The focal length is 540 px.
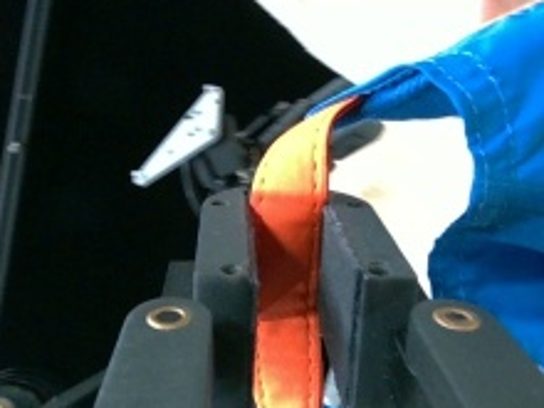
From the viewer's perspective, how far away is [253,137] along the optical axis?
1.414 feet

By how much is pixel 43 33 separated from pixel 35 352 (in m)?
0.715

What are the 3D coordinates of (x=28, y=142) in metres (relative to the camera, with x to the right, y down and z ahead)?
(-0.516, -0.131, 1.103)

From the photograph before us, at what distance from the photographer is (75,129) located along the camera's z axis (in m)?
1.126

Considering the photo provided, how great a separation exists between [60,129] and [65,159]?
6.5 centimetres

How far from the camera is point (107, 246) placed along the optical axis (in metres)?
1.200

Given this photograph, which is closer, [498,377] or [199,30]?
[498,377]

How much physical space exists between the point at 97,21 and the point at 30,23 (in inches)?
5.19

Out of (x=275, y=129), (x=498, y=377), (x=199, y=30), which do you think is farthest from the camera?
(x=199, y=30)

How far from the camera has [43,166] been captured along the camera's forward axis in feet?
3.693

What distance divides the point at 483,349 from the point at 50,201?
47.10 inches

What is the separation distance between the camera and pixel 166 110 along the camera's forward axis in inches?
45.91

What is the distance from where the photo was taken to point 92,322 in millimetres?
1232

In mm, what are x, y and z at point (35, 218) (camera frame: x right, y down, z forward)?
(-519, 33, 1146)

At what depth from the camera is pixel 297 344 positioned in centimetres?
10.8

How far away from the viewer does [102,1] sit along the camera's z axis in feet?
3.563

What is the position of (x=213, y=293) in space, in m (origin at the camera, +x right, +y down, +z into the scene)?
(-0.008, 0.013, 0.077)

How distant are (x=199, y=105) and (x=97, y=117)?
0.796 m

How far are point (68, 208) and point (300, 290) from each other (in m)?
1.147

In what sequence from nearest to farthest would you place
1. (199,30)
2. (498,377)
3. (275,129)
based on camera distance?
(498,377)
(275,129)
(199,30)

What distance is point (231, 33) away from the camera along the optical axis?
3.811 ft

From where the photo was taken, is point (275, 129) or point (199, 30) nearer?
point (275, 129)
